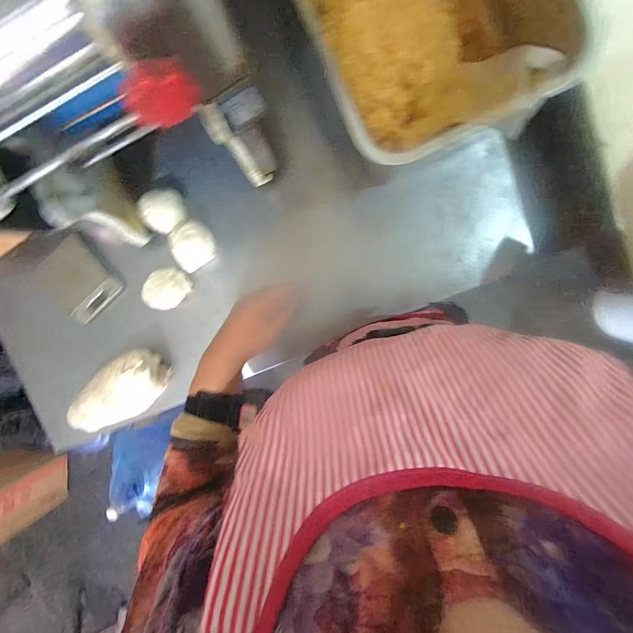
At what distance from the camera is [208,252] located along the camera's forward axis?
51.6cm

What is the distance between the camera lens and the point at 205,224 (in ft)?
1.709

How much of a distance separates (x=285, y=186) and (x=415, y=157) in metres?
0.252

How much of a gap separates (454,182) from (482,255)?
0.122 meters

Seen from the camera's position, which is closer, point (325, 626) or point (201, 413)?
point (325, 626)

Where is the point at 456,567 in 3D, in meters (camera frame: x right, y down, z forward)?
(0.063, 0.113, 0.140)

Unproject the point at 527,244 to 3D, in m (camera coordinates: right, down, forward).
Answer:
(0.315, -0.108, 0.464)

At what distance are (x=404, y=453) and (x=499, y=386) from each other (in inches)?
3.91

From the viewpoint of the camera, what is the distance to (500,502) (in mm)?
158

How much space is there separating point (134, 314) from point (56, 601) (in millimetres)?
1985

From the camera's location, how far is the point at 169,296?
50.3 cm

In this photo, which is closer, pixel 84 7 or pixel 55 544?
pixel 84 7

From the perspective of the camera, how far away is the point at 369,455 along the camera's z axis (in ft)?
0.878

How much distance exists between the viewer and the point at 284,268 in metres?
0.566

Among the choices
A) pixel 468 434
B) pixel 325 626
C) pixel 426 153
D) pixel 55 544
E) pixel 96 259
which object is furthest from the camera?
pixel 55 544

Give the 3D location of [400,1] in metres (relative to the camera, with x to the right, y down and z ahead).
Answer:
(0.104, -0.392, 0.386)

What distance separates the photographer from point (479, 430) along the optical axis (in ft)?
0.867

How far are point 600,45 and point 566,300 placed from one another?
34.1 centimetres

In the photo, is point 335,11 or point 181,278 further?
point 181,278

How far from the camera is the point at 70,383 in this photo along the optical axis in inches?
23.48

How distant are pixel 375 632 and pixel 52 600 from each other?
2.336 meters

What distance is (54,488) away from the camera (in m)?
1.465

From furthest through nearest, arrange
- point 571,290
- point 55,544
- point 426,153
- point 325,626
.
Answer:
1. point 55,544
2. point 571,290
3. point 426,153
4. point 325,626
